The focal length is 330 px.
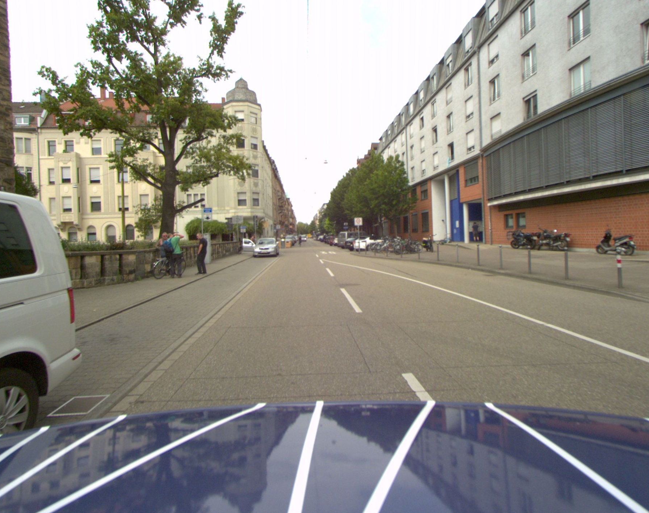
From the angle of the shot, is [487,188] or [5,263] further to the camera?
[487,188]

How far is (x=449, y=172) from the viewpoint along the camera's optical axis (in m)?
32.3

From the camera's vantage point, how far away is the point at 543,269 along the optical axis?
38.7ft

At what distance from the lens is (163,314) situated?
7.30 meters

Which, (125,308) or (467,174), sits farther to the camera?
(467,174)

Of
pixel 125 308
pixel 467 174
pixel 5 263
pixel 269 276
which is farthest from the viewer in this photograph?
pixel 467 174

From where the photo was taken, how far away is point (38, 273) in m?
2.67

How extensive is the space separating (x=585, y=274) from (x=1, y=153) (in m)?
18.7

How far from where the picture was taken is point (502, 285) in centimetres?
989

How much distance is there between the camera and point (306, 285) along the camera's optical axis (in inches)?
443

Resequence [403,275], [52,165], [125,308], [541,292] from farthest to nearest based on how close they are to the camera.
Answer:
[52,165] → [403,275] → [541,292] → [125,308]

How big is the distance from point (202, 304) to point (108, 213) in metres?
41.1

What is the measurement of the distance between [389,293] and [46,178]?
49.2 m

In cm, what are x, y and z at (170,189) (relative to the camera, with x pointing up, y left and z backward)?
(531, 1223, -2567)

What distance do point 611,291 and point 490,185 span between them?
57.3 ft

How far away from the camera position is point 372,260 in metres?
18.9

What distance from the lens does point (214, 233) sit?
132 feet

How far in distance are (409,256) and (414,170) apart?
996 inches

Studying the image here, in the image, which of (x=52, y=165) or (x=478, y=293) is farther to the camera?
(x=52, y=165)

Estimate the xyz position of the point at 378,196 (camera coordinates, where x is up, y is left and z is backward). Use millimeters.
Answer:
(6920, -6237, -37722)

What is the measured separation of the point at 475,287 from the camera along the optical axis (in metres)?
9.51

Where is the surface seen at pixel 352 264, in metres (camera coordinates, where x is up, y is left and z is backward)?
(-0.38, -1.42, -16.63)

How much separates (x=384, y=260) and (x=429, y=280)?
7.88m
